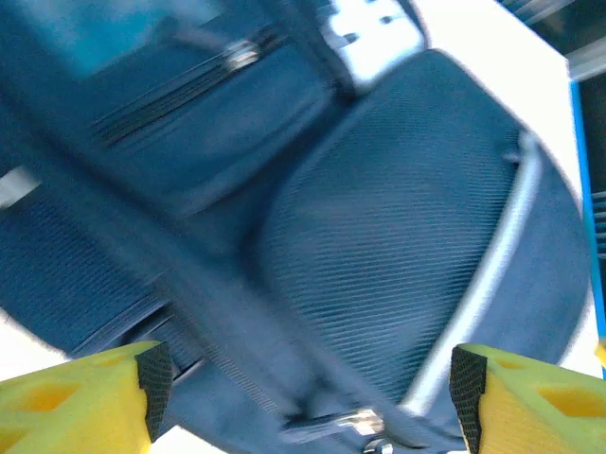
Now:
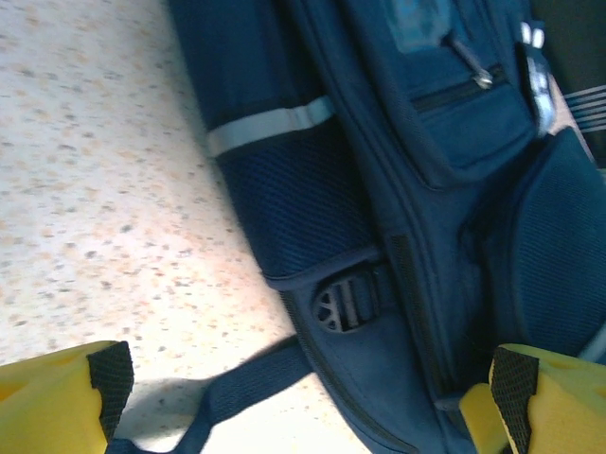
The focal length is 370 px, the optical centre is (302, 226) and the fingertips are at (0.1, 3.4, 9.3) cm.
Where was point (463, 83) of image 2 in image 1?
[198, 76]
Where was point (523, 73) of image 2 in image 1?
[315, 20]
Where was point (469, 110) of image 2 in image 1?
[214, 103]
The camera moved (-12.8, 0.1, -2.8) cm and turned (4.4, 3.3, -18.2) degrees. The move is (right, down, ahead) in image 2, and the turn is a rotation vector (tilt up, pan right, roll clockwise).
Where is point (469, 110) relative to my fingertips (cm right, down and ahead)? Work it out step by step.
Same point in image 1: (214, 103)
Lens distortion: small
With the camera's turn undone = (214, 103) rotated by (-4.4, -3.3, 18.2) degrees = (232, 108)
Shift in x = 232 - 469 = -237 px
Pixels from centre = 232 - 302 = -70 px
Depth = (focal length * move right - pixels from centre * move ahead) / shift = (370 * (-12.8) - (-70) * (-2.8)) / (-237) = (-4736 - 196) / (-237) = -4932 / (-237) = 20.8 cm
Right of the camera = (x - centre x) * depth / focal length = (469 - 302) * 20.8 / 370 = 9.4 cm
Down from the camera = (y - centre y) * depth / focal length = (110 - 226) * 20.8 / 370 = -6.5 cm
Offset = (right, down, depth) - fingertips = (9.4, -6.5, 20.8) - (0.1, 3.4, 9.3) = (9.3, -9.9, 11.5) cm
Between the fingers? no
